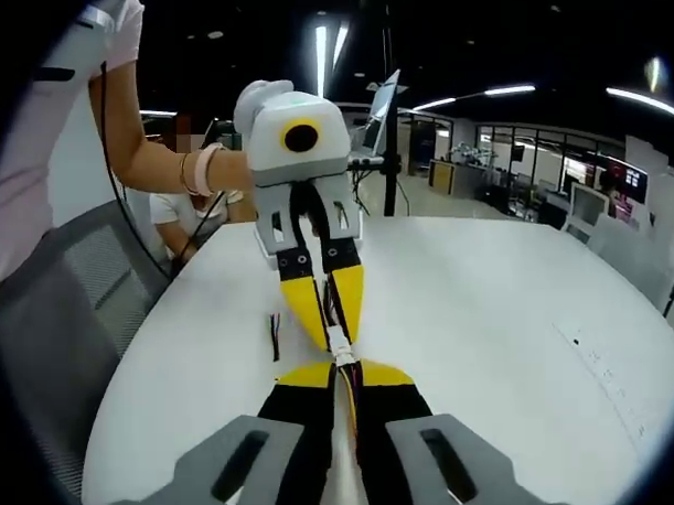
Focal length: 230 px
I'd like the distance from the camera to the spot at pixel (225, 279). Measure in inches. 13.2
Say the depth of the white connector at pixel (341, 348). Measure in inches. 5.1
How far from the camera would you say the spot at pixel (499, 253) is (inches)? 16.7
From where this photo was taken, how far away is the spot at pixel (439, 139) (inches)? 200.5
